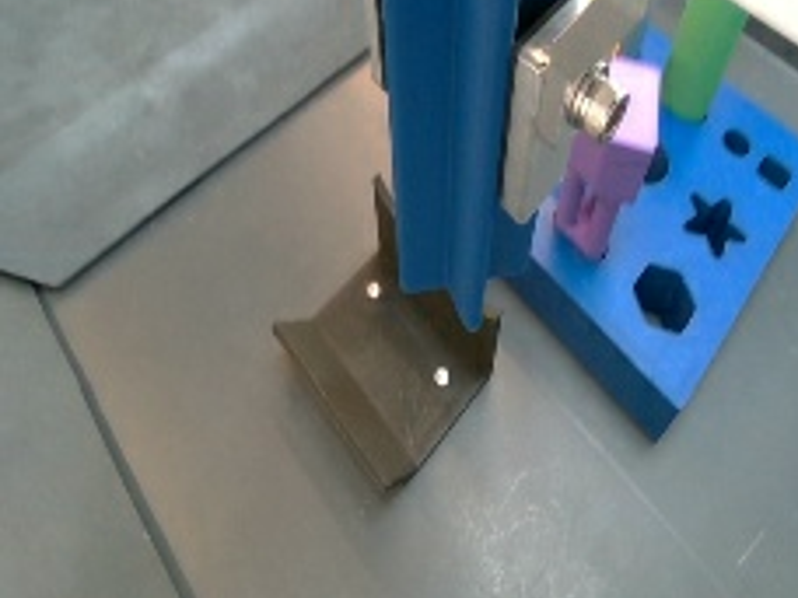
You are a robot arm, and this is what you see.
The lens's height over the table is 38.3 cm.
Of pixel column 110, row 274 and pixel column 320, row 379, pixel column 110, row 274 is lower.
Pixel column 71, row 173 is 4.1 cm above the table.
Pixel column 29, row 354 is 2.2 cm above the table.
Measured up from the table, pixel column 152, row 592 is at 2.0 cm.
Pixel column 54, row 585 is 5.1 cm above the table.
